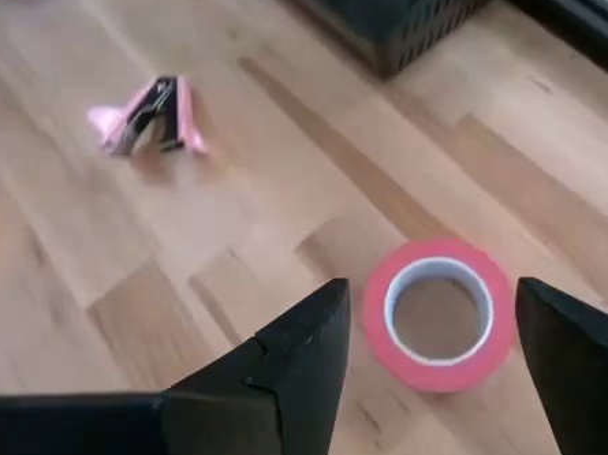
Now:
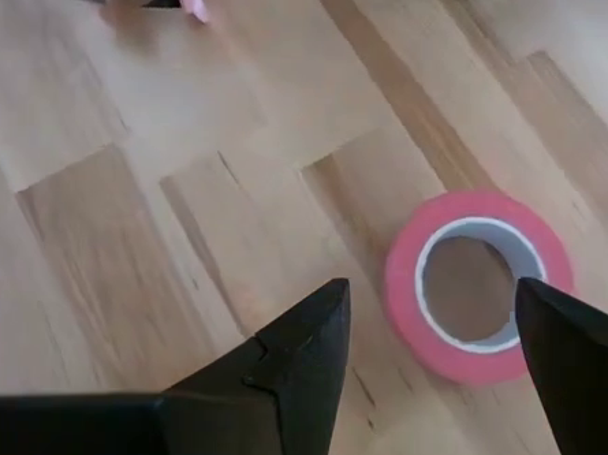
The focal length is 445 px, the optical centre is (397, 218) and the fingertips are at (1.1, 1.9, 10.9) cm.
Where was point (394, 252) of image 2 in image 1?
[368, 295]
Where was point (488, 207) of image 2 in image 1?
[444, 248]
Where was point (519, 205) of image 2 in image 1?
[468, 244]
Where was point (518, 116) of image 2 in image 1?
[458, 170]
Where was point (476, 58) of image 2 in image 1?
[417, 132]
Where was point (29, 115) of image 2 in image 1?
[88, 250]
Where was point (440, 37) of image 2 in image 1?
[386, 123]
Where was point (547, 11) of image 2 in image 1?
[466, 83]
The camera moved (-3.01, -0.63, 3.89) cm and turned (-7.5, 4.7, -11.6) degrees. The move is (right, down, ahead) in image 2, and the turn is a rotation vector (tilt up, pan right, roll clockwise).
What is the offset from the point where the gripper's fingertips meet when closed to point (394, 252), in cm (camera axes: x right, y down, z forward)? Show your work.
Match in image 1: (368, 295)
Lens distortion: small
Corrected for the turn = (368, 295) rotated by (7.5, -4.7, 11.6) degrees = (323, 226)
Parallax in x = 323 - 394 = -71 px
Pixels from centre = 323 - 397 = -74 px
Depth = (focal length · move right - pixels from centre · move ahead) / parallax = (445 · (-3.01) - (-74) · 3.89) / (-71) = (-1339.45 - (-287.86)) / (-71) = -1051.59 / (-71) = 14.8 cm
Right of the camera = (x - centre x) · depth / focal length = (394 - 397) · 14.8 / 445 = -0.1 cm
Down from the camera = (y - centre y) · depth / focal length = (252 - 218) · 14.8 / 445 = 1.1 cm
Offset = (right, down, depth) - fingertips = (-0.1, 1.1, 14.8) - (1.1, 1.9, 10.9) = (-1.2, -0.8, 3.9) cm
Is that point where the fingertips would close? no
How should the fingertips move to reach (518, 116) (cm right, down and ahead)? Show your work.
Match in image 1: (458, 170)
Lens distortion: small
Corrected for the turn = (458, 170) rotated by (7.5, -4.7, 11.6) degrees = (437, 121)
Parallax in x = 437 - 518 = -81 px
Pixels from centre = 437 - 397 = 40 px
Depth = (focal length · move right - pixels from centre · move ahead) / parallax = (445 · (-3.01) - 40 · 3.89) / (-81) = (-1339.45 - 155.6) / (-81) = -1495.05 / (-81) = 18.5 cm
Right of the camera = (x - centre x) · depth / focal length = (518 - 397) · 18.5 / 445 = 5.0 cm
Down from the camera = (y - centre y) · depth / focal length = (116 - 218) · 18.5 / 445 = -4.2 cm
Offset = (right, down, depth) - fingertips = (5.0, -4.2, 18.5) - (1.1, 1.9, 10.9) = (3.9, -6.1, 7.6) cm
Is that point where the fingertips would close? no
